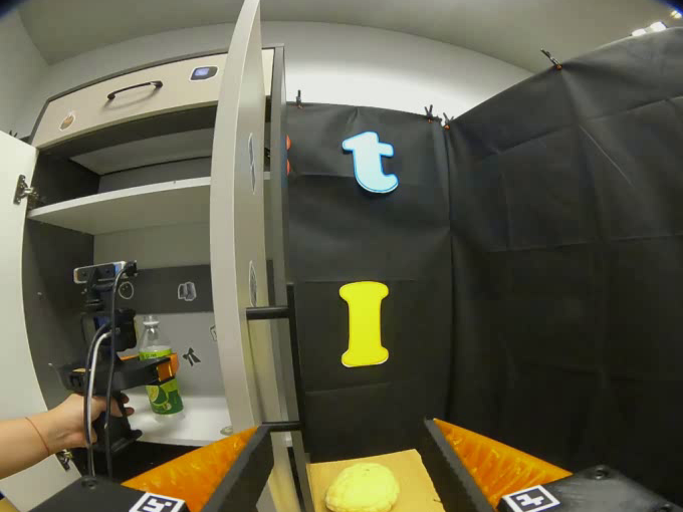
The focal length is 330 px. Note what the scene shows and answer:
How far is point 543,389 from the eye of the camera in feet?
2.34

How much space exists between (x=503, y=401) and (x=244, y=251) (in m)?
1.01

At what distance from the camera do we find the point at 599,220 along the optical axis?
24.15 inches

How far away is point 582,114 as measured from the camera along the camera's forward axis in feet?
2.06

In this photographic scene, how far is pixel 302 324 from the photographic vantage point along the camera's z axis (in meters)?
0.99

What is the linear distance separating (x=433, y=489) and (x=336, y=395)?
0.50 metres

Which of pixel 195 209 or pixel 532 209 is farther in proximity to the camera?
pixel 532 209

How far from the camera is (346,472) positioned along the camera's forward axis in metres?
0.58

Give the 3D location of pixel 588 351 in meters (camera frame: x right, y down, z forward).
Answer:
(0.627, 0.256, 0.605)

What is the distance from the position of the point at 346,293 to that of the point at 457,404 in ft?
2.12

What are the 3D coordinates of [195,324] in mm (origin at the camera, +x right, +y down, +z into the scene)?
(-354, 183, 704)

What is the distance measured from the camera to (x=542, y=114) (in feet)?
2.50

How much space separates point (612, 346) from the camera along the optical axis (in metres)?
0.54

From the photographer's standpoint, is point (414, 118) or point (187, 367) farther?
point (414, 118)

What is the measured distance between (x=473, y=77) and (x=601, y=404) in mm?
2317

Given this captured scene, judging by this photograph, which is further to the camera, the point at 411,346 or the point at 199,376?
the point at 411,346

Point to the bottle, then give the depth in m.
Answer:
[165,400], 0.463 m

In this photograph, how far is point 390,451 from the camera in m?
1.00
